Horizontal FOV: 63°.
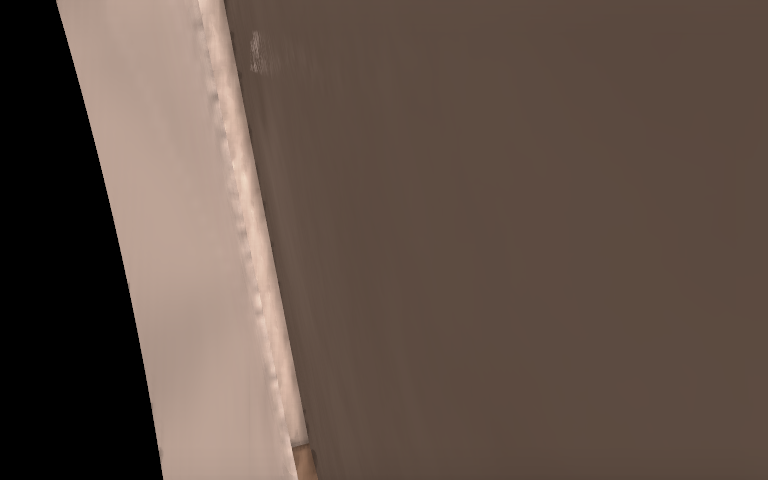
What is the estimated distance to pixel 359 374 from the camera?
0.77 metres

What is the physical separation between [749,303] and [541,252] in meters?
0.09

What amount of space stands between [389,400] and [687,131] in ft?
1.62

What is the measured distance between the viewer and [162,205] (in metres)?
0.03

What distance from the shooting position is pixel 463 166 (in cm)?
27.7

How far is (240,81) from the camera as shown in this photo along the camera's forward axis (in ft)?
8.53

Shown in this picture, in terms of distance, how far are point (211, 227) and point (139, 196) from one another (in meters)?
0.05

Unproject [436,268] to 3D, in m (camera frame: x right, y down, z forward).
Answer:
(0.029, 0.016, 0.351)

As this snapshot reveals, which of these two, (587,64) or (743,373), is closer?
(743,373)

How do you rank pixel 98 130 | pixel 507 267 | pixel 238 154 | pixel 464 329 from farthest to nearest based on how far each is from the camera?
pixel 238 154
pixel 464 329
pixel 507 267
pixel 98 130

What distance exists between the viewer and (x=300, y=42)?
27.06 inches

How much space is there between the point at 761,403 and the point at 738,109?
0.06 meters

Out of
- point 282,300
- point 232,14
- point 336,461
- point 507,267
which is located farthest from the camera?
point 282,300

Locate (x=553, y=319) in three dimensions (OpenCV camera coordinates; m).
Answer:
(0.059, 0.028, 0.221)

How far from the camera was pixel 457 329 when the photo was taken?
335 mm

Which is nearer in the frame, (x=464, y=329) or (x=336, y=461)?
(x=464, y=329)

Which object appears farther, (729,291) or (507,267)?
(507,267)

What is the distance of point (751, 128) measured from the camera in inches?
4.77

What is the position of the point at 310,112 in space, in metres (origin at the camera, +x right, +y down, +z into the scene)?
(-0.084, -0.146, 0.723)

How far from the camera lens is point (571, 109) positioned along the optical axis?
0.597 ft

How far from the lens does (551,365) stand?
0.756 ft

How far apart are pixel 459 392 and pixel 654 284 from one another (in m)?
0.21

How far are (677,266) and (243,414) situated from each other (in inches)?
4.91
